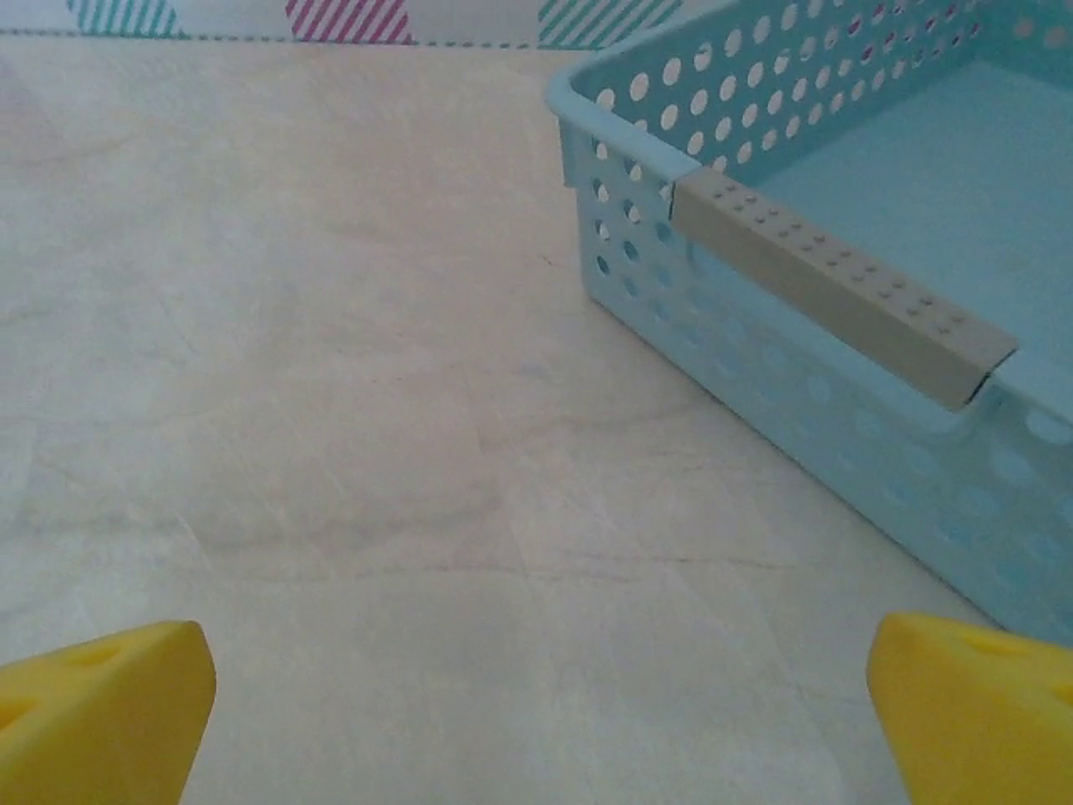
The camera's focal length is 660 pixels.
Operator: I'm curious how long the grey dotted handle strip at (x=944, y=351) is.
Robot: 0.079 m
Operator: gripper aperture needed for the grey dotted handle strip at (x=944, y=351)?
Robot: 0.017 m
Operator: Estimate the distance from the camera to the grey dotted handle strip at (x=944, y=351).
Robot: 0.123 m
